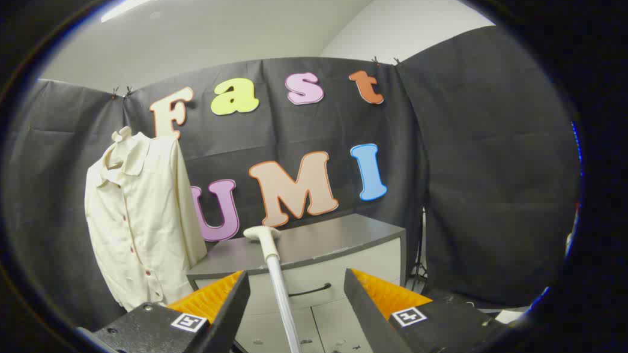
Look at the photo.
- distant one of the surface at [334, 83], the surface at [151, 275]: The surface at [334, 83].
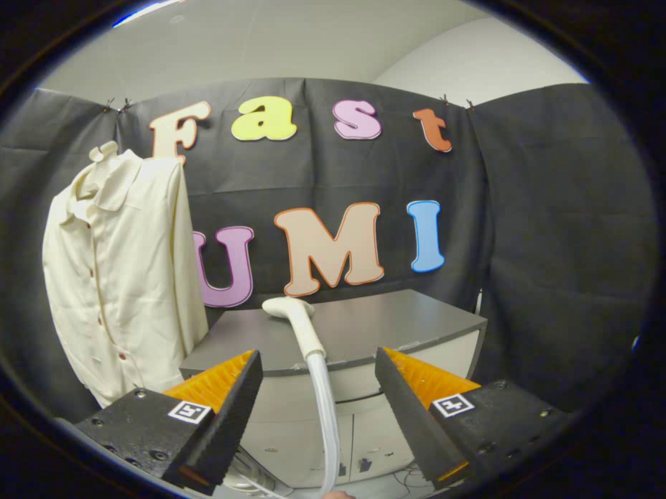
- distant one of the surface at [220, 348], the surface at [333, 110]: The surface at [333, 110].
